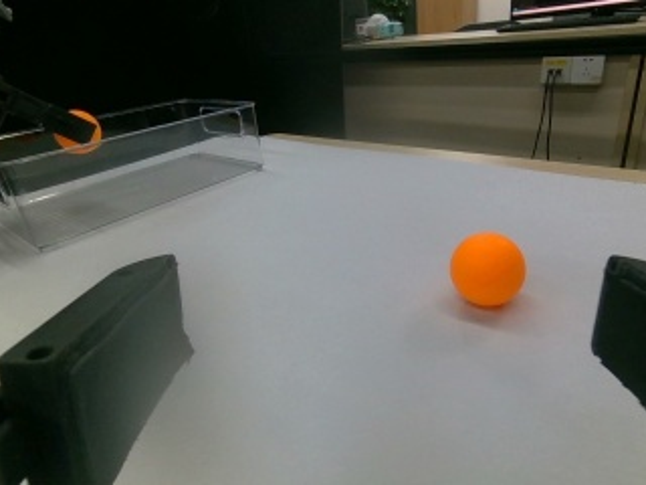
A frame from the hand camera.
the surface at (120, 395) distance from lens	68 millimetres
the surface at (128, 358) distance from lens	70 millimetres
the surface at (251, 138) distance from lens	500 millimetres
